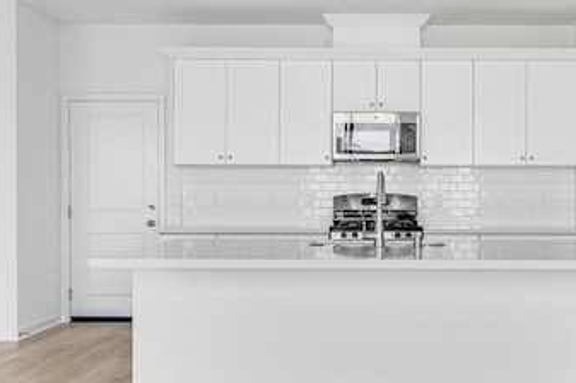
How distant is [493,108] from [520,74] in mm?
369

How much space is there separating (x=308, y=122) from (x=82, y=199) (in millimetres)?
2216

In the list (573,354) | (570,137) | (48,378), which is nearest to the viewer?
(573,354)

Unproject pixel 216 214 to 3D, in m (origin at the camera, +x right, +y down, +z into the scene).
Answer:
(-0.62, 0.21, 5.72)

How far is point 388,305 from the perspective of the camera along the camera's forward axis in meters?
2.91

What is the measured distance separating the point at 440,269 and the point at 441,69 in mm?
2830

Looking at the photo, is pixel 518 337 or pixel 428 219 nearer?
pixel 518 337

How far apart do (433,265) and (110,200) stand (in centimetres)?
399

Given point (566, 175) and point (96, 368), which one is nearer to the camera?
point (96, 368)

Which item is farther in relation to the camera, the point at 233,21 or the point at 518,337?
the point at 233,21

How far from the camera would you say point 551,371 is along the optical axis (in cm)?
278

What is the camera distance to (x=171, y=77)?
549 cm

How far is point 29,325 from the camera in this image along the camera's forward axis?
5.45m

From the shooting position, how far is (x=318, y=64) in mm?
5272

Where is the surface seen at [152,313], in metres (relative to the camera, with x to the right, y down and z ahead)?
(-0.63, 0.59, 3.08)

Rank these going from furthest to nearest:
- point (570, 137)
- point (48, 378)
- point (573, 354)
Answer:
point (570, 137) > point (48, 378) > point (573, 354)

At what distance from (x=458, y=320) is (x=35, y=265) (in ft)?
13.0

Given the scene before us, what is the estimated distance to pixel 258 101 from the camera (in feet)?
17.6

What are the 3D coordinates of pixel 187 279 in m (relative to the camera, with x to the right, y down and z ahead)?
(-0.47, 0.42, 3.05)

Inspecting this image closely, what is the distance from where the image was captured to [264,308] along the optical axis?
9.84 ft

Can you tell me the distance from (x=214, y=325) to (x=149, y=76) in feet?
11.2

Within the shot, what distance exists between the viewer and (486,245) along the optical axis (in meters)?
3.07

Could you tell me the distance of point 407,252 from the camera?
2.91 meters
